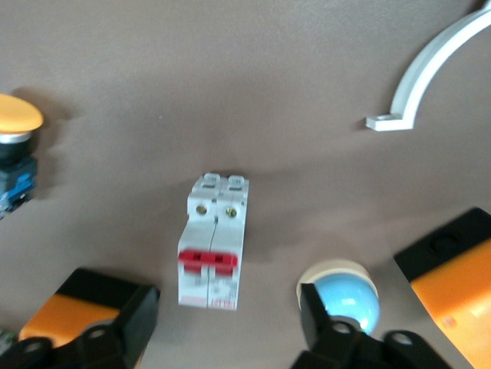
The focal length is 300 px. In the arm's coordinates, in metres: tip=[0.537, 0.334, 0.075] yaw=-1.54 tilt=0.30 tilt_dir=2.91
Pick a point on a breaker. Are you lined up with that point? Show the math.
Breaker: pixel (210, 246)
Going straight down, the gripper lands at: (229, 285)
Error right in the picture ≈ -0.010 m
Error up in the picture ≈ 0.025 m
Picture right, in the arm's axes = (cos(yaw), sin(yaw)) = (cos(-1.54), sin(-1.54)) = (0.031, -1.000)
Picture up, in the arm's axes = (-sin(yaw), cos(yaw)) = (1.000, 0.031)
Move = error right × picture right + error up × picture up = -0.010 × (0.031, -1.000) + 0.025 × (1.000, 0.031) = (0.025, 0.011) m
Target = tip + move = (0.537, 0.334) + (0.025, 0.011) = (0.562, 0.345) m
Length of the move = √(0.025² + 0.011²) = 0.027 m
Lined up (within 0.02 m)? 0.027 ≥ 0.02, so no
